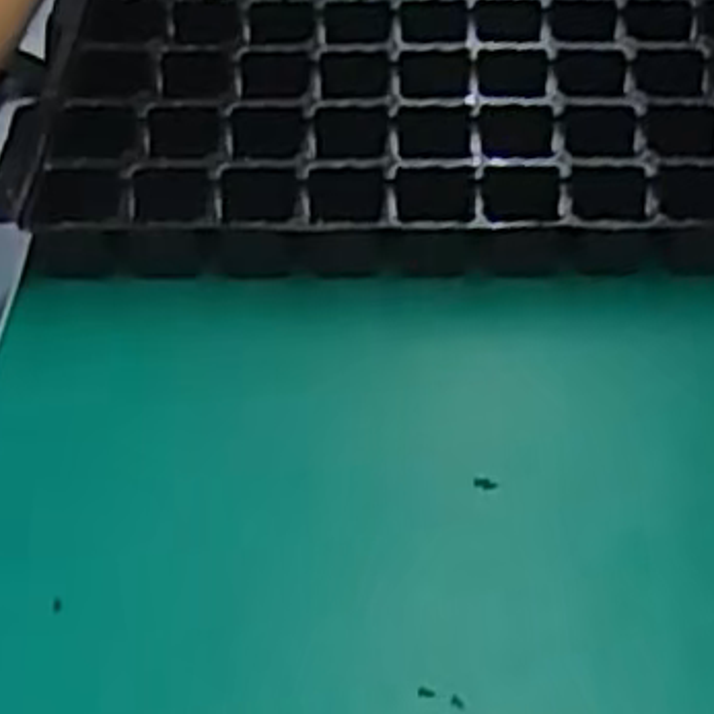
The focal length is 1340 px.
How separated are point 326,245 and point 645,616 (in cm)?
17.5

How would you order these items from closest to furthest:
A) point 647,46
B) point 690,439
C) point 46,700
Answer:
point 46,700 < point 690,439 < point 647,46

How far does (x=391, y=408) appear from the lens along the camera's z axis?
452 millimetres

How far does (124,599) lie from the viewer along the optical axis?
0.410 metres

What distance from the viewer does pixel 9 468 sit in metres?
0.446

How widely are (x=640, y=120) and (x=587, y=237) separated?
67 millimetres

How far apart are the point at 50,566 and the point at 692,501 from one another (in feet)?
0.657

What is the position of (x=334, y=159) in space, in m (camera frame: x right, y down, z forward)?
(-0.008, -0.074, 0.502)

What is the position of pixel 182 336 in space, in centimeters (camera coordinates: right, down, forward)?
(-6.2, -0.8, 48.5)

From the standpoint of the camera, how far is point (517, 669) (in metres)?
0.391

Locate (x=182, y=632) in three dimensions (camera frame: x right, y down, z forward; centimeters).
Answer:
(-5.1, 8.0, 40.1)

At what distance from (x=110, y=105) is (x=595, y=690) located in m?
0.291

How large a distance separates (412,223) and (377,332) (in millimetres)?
41

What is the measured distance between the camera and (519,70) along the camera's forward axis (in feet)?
1.759

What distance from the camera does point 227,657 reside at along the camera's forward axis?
15.56 inches

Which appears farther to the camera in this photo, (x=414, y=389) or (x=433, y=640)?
(x=414, y=389)

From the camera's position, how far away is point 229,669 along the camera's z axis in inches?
15.47

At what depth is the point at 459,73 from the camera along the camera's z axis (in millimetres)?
537

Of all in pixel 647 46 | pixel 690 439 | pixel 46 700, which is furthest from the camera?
pixel 647 46

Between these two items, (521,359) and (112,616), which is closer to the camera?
(112,616)

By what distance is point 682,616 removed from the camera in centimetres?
39.7

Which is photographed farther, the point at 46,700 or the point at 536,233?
the point at 536,233

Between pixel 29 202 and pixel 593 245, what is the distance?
20.2 cm
